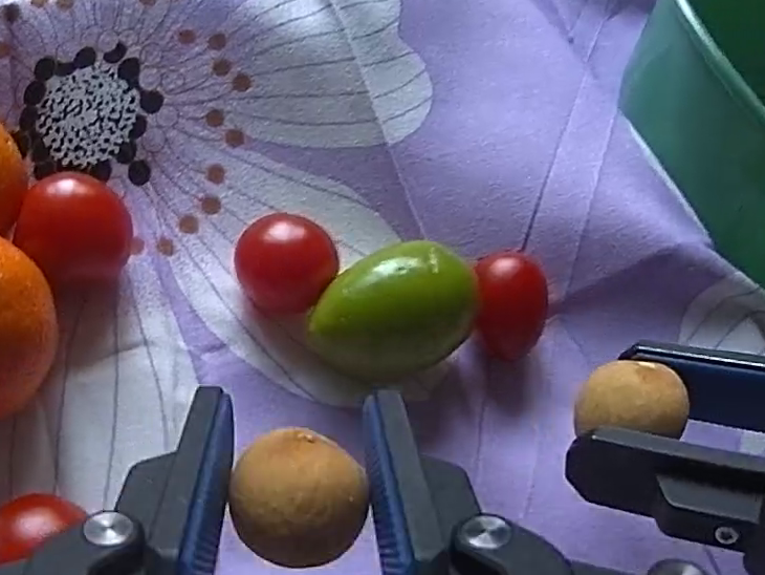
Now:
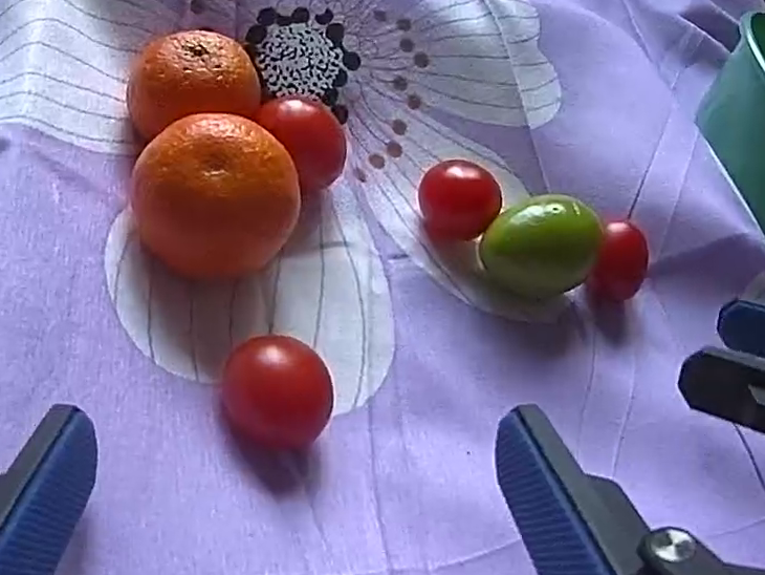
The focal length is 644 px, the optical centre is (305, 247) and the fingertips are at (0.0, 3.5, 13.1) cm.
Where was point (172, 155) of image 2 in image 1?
out of view
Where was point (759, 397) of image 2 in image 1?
[671, 493]
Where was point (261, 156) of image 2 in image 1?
out of view
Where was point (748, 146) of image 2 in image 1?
[682, 121]
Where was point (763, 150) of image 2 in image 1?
[700, 125]
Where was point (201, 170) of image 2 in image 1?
out of view
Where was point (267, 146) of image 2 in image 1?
out of view
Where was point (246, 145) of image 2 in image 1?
out of view
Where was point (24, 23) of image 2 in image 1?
out of view
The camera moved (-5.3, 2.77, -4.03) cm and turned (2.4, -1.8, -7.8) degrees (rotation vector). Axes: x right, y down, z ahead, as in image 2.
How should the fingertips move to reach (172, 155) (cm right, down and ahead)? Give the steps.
In image 1: out of view, so can't triangulate
Estimated depth ~ 15.8 cm
Right of the camera = (x - centre x) * depth / focal length = (172 - 305) * 15.8 / 644 = -3.3 cm
Down from the camera = (y - centre y) * depth / focal length = (155 - 247) * 15.8 / 644 = -2.3 cm
From the fingertips = (right, down, depth) - fingertips = (-3.3, -2.3, 15.8) - (0.0, 3.5, 13.1) = (-3.3, -5.8, 2.7) cm
Between the fingers? no
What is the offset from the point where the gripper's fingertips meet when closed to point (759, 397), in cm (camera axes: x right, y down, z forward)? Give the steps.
In image 1: (671, 493)
Lens distortion: too large to triangulate
Estimated depth ~ 12.8 cm
Right of the camera ~ 11.3 cm
Down from the camera ~ 3.7 cm
From the fingertips = (right, down, depth) - fingertips = (11.3, 3.7, 12.8) - (0.0, 3.5, 13.1) = (11.3, 0.2, -0.3) cm
Between the fingers? no
